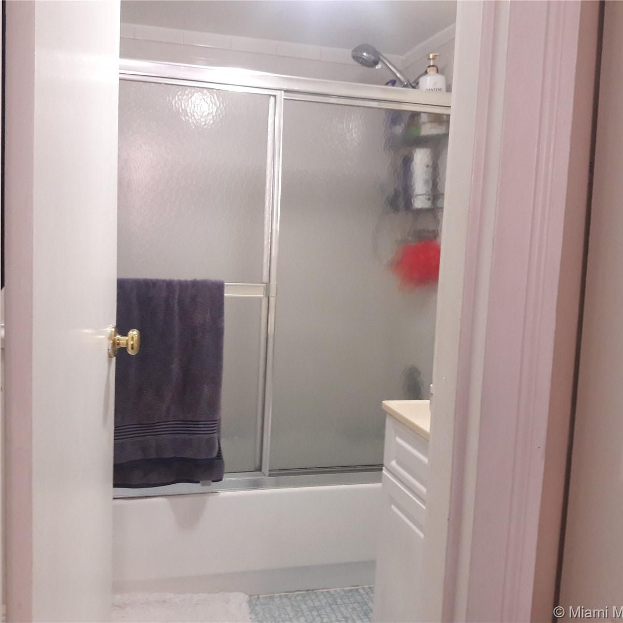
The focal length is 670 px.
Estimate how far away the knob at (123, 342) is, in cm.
144.8
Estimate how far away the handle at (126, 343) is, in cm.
144.8
